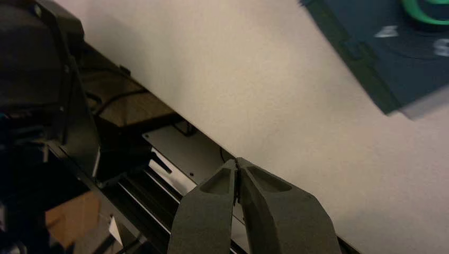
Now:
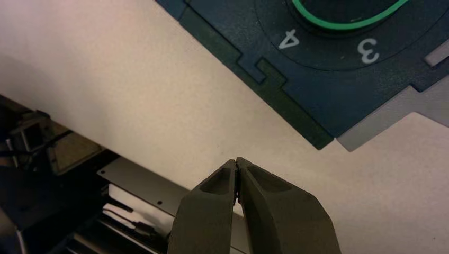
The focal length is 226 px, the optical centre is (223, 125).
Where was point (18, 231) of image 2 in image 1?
[99, 152]
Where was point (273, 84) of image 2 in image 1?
[365, 62]
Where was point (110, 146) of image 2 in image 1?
[175, 107]
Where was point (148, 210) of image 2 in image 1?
[179, 178]
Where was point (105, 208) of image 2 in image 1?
[150, 163]
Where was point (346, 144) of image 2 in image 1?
[410, 114]
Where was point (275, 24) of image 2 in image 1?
[380, 20]
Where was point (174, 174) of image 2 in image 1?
[228, 141]
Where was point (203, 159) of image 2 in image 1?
[259, 131]
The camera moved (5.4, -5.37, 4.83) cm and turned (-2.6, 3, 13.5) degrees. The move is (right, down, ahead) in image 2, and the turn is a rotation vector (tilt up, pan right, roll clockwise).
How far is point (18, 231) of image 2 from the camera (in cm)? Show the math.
Same point in image 1: (99, 152)
Lens distortion: small
Without the rotation = (99, 152) rotated by (2.6, -3, -13.5) degrees = (93, 173)
Parallax in x = 93 − 18 = 75 px
Pixels from centre = 93 − 223 = -130 px
Depth = (focal length × move right − pixels from centre × move ahead) ÷ parallax = (226 × 5.4 − (-130) × 4.83) ÷ 75 = (1220.4 − (-627.9)) ÷ 75 = 1848.3 ÷ 75 = 24.6 cm
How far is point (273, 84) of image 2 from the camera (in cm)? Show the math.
Same point in image 1: (365, 62)
Lens distortion: small
Without the rotation = (365, 62) rotated by (2.6, -3, -13.5) degrees = (332, 23)
Parallax in y = 23 − 84 = -61 px
Pixels from centre = 23 − 125 = -102 px
Depth = (focal length × move down − pixels from centre × move ahead) ÷ parallax = (226 × (-5.37) − (-102) × 4.83) ÷ (-61) = (-1213.62 − (-492.66)) ÷ (-61) = -720.96 ÷ (-61) = 11.8 cm
